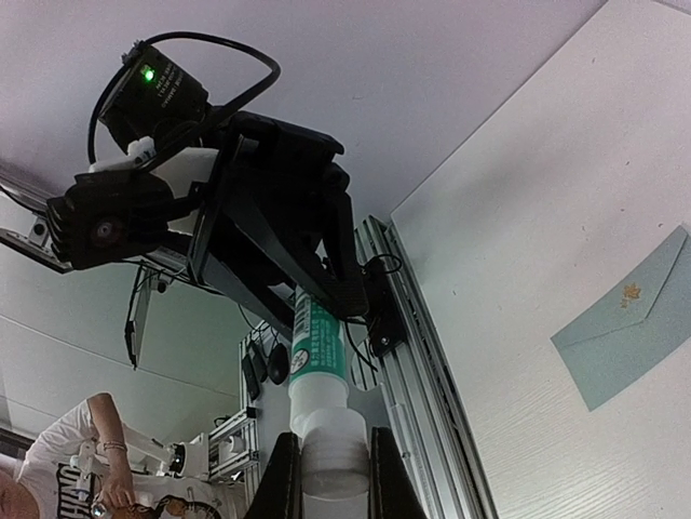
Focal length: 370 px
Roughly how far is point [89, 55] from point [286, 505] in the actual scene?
26.7 inches
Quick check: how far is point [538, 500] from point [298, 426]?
16.3 inches
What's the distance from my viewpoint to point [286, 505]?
2.5 inches
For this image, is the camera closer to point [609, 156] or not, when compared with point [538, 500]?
no
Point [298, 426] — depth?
3.9 inches
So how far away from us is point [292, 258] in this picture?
5.8 inches
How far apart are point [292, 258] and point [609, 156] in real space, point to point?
20.1 inches
